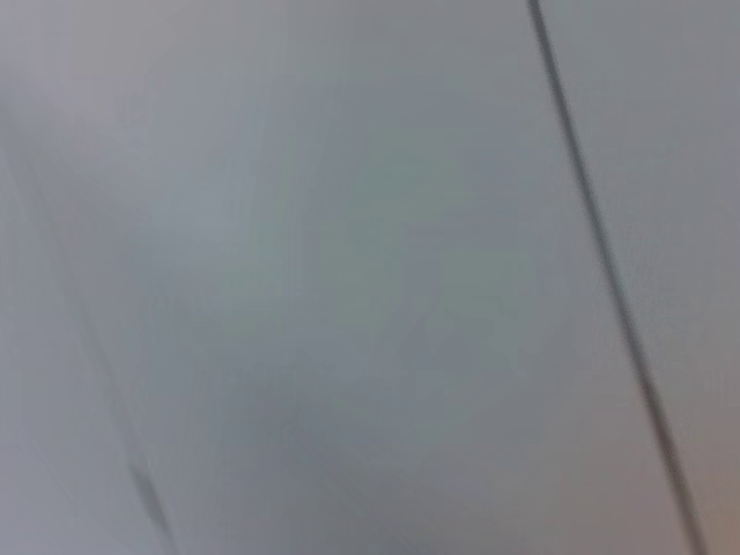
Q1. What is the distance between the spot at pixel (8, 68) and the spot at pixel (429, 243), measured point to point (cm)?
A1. around 32.4 cm

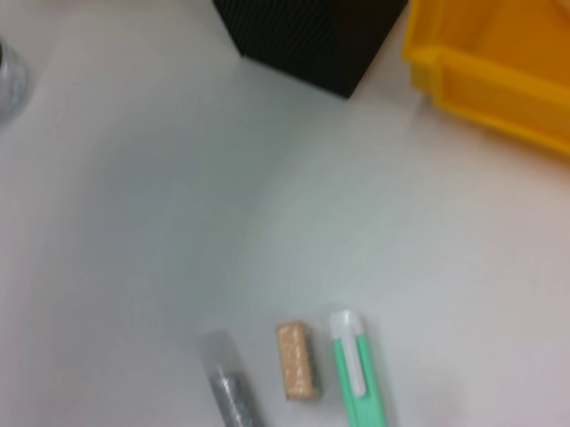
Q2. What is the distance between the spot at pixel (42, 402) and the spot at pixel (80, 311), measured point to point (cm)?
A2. around 4.6 cm

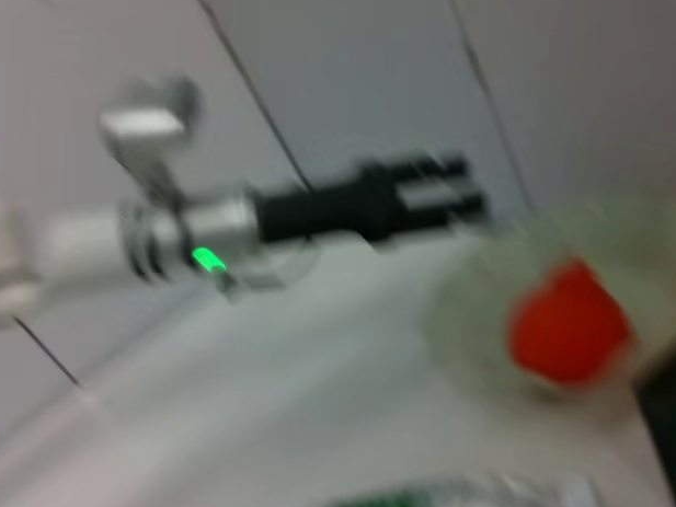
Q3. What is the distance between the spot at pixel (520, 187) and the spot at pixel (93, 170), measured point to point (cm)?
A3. around 47.5 cm

